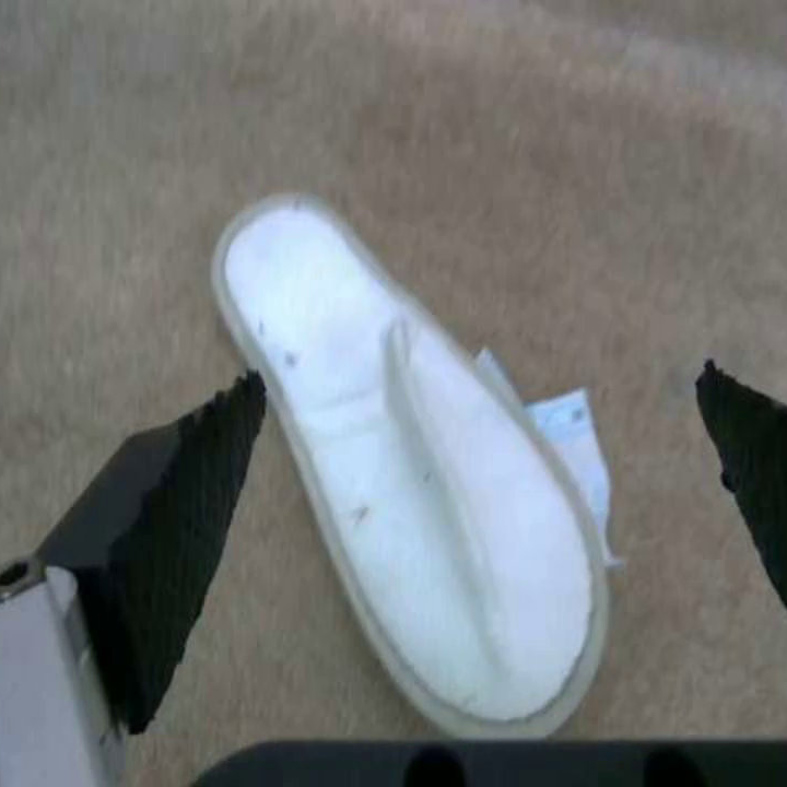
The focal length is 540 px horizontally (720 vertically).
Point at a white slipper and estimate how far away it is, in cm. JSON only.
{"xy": [407, 458], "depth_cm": 27.2}
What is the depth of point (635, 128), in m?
0.415
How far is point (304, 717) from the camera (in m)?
0.247
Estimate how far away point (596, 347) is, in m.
0.338
